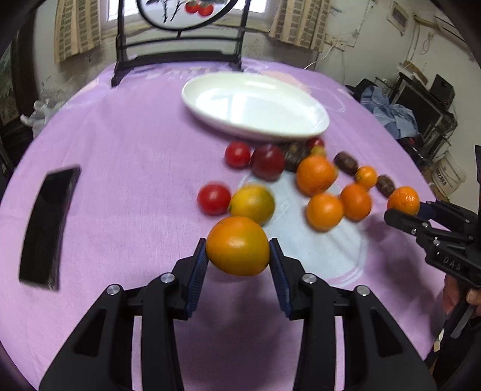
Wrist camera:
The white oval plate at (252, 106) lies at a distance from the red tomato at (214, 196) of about 8.8 in.
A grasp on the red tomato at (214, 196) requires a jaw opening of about 1.1 in.
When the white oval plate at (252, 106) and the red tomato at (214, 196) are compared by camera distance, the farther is the white oval plate.
